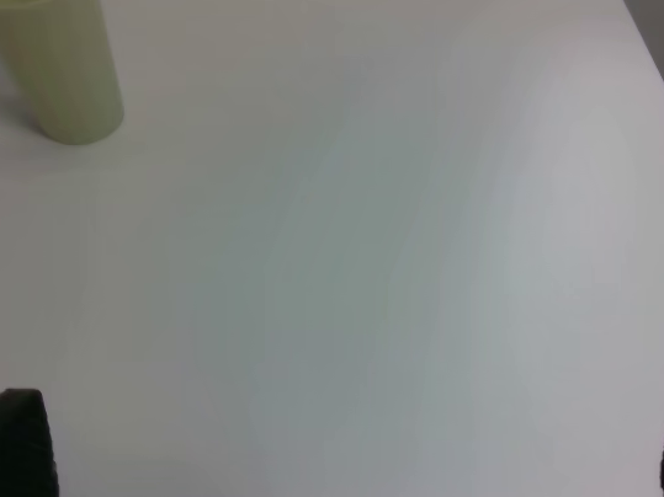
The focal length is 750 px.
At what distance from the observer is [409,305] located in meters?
0.374

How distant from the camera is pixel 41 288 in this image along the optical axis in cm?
36.9

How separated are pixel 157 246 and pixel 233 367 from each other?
3.25 inches

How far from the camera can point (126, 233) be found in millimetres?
393

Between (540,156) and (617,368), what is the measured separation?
14.3cm

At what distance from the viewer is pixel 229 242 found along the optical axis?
39.3 centimetres

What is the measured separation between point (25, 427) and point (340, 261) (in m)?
0.286

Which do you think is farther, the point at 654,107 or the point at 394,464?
the point at 654,107

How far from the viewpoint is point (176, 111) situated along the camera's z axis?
17.81 inches

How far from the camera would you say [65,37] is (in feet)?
1.173

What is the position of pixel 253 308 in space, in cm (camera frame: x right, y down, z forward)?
(-3.9, 2.9, 36.8)

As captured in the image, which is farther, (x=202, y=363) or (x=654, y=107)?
(x=654, y=107)

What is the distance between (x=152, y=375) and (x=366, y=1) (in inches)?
12.53

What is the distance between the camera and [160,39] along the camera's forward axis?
494 mm

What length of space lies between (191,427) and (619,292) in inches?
8.81

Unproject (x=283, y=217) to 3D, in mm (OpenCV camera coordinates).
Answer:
(-26, -17, 405)

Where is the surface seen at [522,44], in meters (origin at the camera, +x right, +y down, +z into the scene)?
(0.129, -0.138, 0.512)

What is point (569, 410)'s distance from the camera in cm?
34.2

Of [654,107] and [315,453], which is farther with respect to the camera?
[654,107]

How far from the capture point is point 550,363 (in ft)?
1.170

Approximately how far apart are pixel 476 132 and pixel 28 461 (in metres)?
0.385
